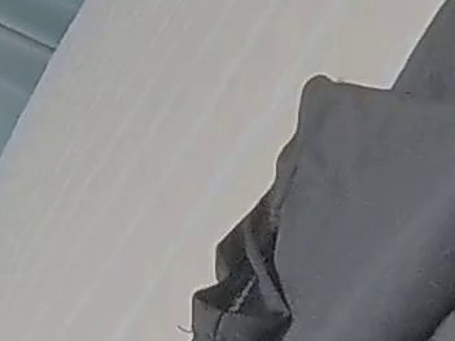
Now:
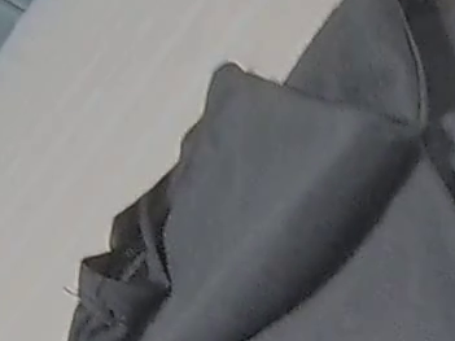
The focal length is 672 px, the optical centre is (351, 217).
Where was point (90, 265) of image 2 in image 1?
[202, 299]
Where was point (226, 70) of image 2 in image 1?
[318, 83]
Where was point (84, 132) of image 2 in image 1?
[151, 162]
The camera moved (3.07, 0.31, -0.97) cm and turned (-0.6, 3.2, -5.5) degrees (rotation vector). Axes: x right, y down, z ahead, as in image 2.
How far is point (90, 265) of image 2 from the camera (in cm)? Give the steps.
Match in image 1: (202, 299)
Lens distortion: too large to triangulate
Estimated depth ≈ 25.6 cm
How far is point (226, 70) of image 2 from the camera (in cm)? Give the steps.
Match in image 1: (318, 83)
Lens distortion: small
Corrected for the turn = (318, 83) rotated by (0.6, -3.2, 5.5) degrees = (294, 71)
Shift in x = 294 - 226 = 68 px
Pixels from centre = 294 - 351 = -57 px
Depth = (focal length × move right - pixels from centre × move ahead) / shift = (672 × 3.07 - (-57) × (-0.97)) / 68 = (2063.04 - 55.29) / 68 = 2007.75 / 68 = 29.5 cm
